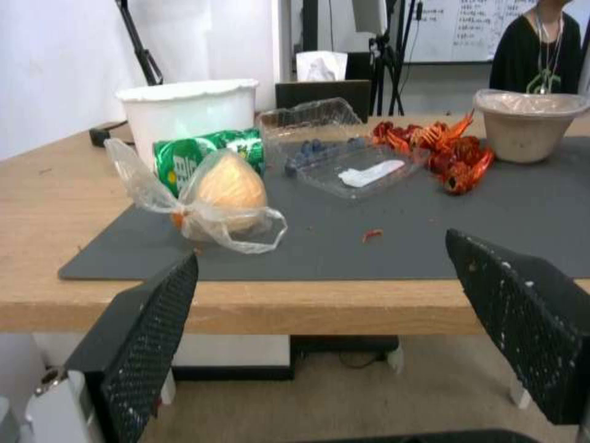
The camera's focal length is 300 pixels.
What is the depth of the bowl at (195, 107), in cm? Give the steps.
True size ≈ 20.4 cm
Edge pixels: (131, 132), (257, 84)
Size in pixels = √((257 − 131)² + (132 − 84)²) = 135 px
Distance = focal length × true size ÷ size in pixels = 300 × 20.4 ÷ 135 = 45.3 cm
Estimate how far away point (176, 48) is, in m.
0.809
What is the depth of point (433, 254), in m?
0.277
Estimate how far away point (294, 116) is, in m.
0.515
